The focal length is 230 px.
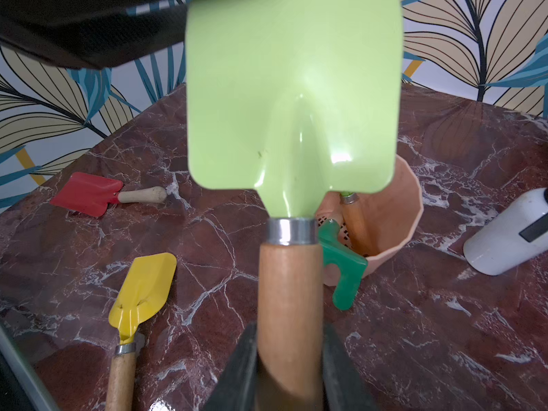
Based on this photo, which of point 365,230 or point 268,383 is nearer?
point 268,383

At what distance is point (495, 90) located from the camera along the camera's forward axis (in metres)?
0.432

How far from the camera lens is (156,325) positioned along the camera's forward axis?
0.948ft

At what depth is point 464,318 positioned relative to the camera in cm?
24.9

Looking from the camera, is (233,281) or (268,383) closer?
(268,383)

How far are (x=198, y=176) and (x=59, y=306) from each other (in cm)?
36.7

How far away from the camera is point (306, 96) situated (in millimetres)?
74

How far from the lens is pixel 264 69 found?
7.4cm

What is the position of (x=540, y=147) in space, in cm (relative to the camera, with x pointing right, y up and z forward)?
(44.9, 9.1, 35.9)

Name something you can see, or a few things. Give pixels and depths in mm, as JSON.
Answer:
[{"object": "lime-green spade", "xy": [293, 99], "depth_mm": 74}, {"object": "red spade", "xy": [87, 194], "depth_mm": 402}, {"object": "pot", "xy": [406, 210], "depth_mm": 214}, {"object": "dark-green rake", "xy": [341, 270], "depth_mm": 172}]

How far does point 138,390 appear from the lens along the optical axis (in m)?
0.258

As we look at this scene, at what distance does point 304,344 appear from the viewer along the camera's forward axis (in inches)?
2.86

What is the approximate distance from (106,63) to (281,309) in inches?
4.51

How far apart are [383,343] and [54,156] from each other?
2.192ft

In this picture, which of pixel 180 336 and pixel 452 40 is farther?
pixel 452 40

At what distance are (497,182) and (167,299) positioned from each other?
50.0 centimetres

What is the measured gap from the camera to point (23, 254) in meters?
0.370

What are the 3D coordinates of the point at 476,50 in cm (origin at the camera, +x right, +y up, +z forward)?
(38.7, 27.5, 41.2)
